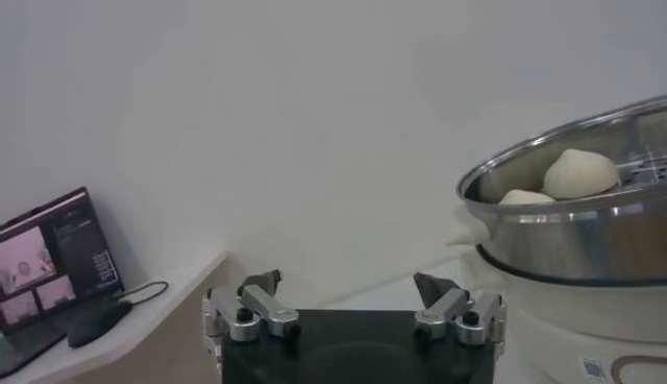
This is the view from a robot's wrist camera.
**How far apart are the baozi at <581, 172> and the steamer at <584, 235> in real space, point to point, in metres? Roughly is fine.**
Around 0.19 m, point to point.

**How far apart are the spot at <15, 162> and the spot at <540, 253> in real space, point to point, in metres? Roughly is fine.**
Around 1.08 m, point to point.

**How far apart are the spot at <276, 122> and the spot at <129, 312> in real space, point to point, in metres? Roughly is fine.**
Around 0.44 m, point to point.

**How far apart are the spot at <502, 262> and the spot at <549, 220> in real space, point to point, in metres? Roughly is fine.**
Around 0.09 m, point to point.

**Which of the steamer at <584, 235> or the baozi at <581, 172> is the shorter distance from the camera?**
That's the steamer.

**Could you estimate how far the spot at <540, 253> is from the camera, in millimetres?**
About 297 mm from the camera.

